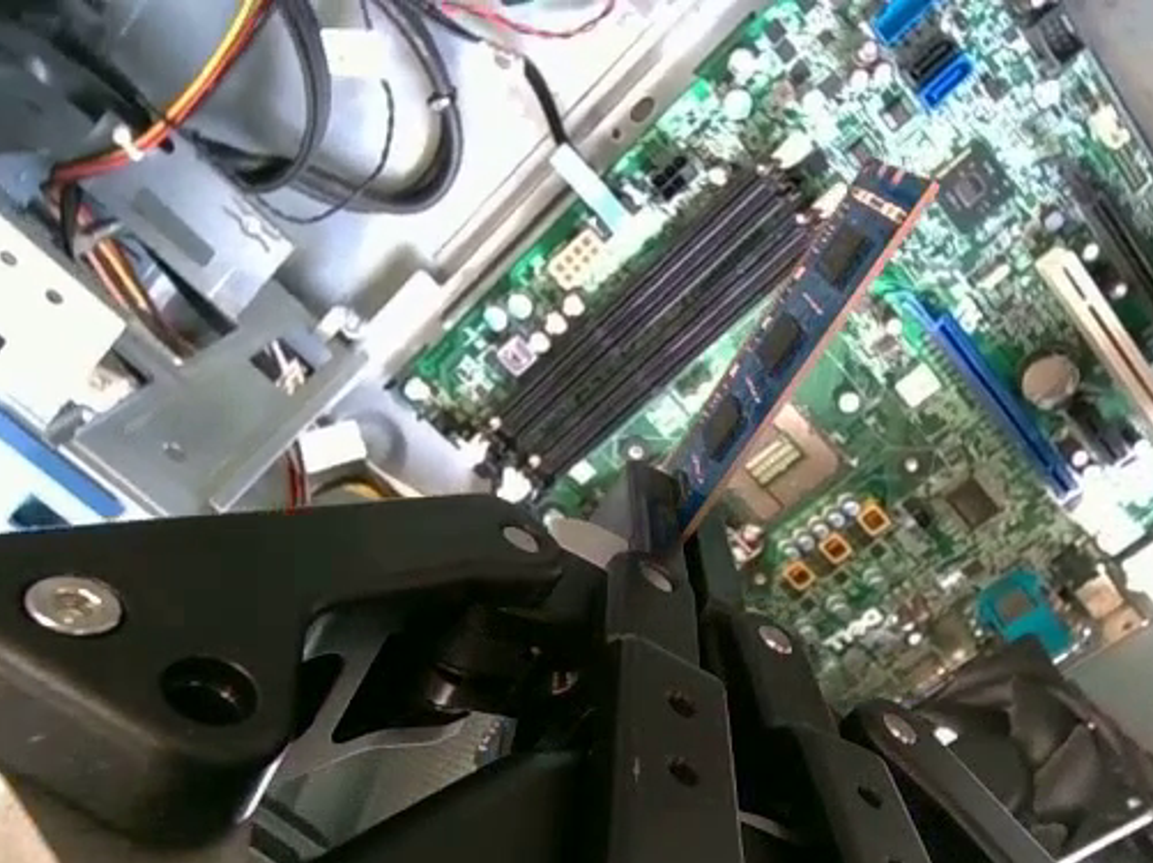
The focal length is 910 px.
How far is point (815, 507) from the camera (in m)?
0.356
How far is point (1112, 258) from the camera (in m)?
0.308
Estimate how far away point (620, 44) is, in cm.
29.4
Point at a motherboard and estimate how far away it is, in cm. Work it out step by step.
Location: (1036, 390)
Endpoints: (653, 126), (1119, 577)
Size in pixels = √((1119 - 653)² + (577 - 126)²) = 649 px
Physical size ≈ 24.3 cm
Distance from the camera = focal length · physical size / size in pixels = 910 · 24.3 / 649 = 34.1 cm
